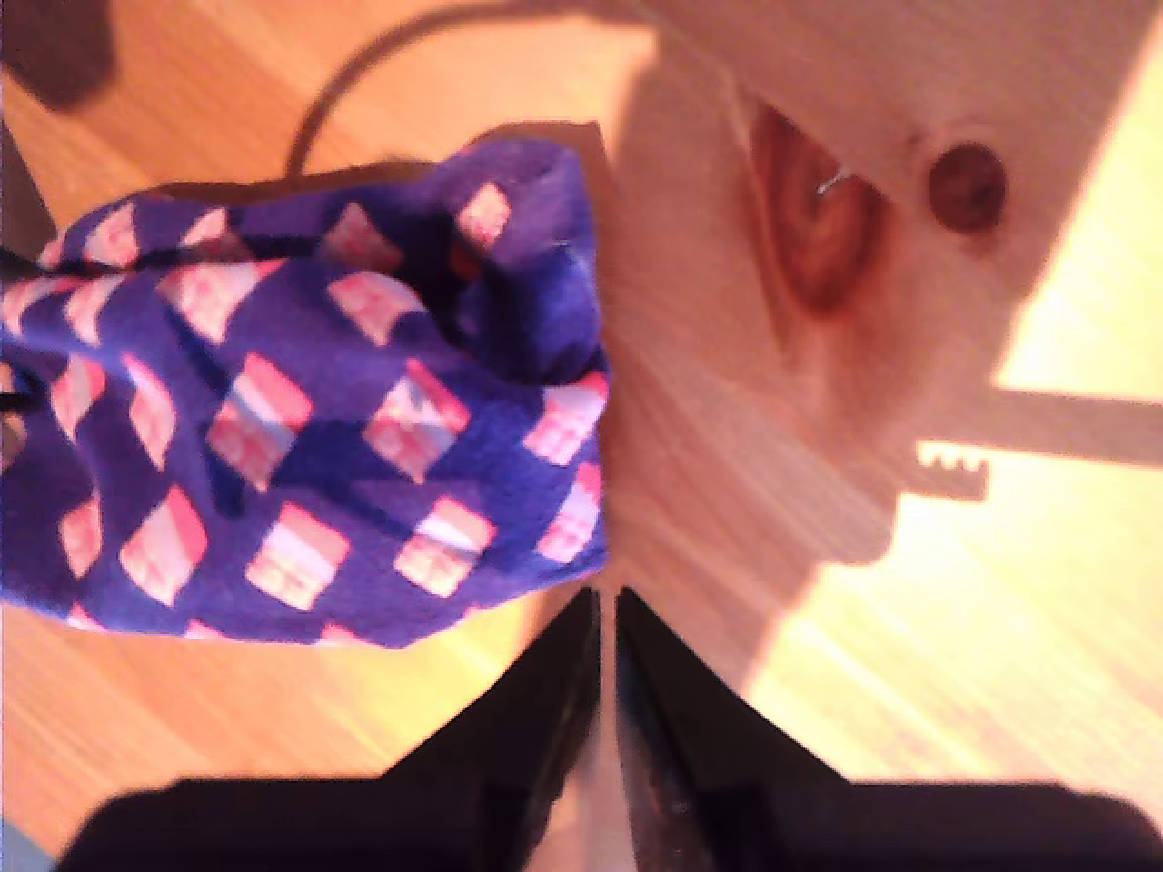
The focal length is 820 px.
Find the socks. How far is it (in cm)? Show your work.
Pixel: (311, 455)
Opposite edges: (305, 195), (305, 642)
Size in the image = 642 - 195 = 447 px
Physical size: about 9.0 cm
Distance from the camera = focal length * physical size / size in the image = 820 * 9.0 / 447 = 16.5 cm
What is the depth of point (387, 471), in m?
0.154
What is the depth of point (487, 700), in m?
0.094
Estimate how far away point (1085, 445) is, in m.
0.157
